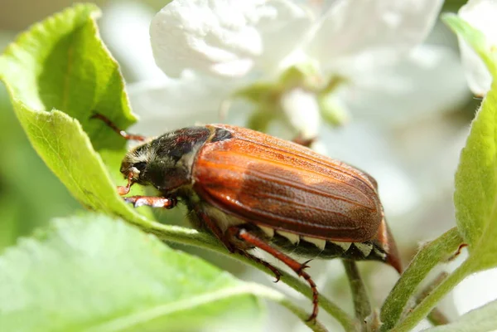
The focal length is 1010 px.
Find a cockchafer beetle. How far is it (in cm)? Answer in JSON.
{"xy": [262, 194], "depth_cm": 8.7}
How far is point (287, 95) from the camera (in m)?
0.115
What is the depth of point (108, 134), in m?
0.090
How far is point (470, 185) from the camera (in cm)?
7.4
